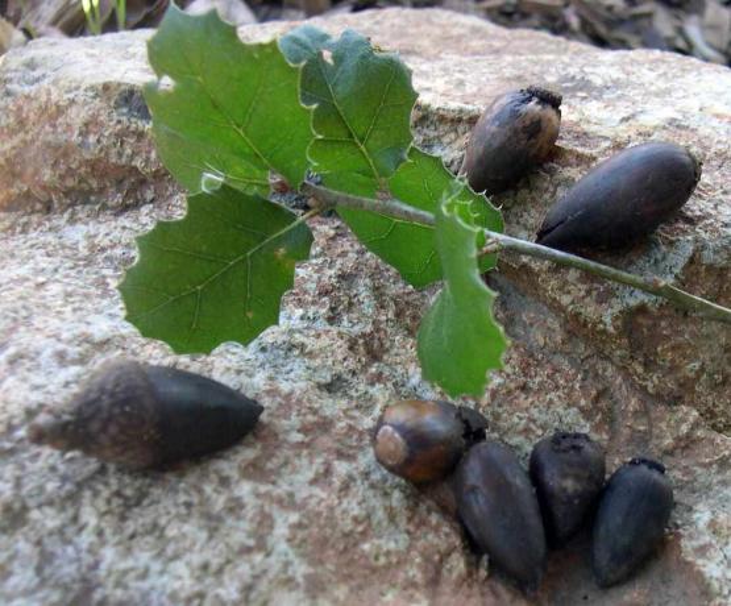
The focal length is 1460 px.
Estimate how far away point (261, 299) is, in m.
0.237
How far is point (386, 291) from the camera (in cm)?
26.7
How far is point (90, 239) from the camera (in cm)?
28.2
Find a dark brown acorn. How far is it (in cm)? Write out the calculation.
Position in the image: (146, 415)
Endpoints: (28, 428), (260, 410)
Size in pixels = sqrt((260 - 28)**2 + (428 - 410)**2) = 233 px
True size ~ 3.5 cm
Distance from the camera = focal length * true size / size in pixels = 1460 * 3.5 / 233 = 21.9 cm
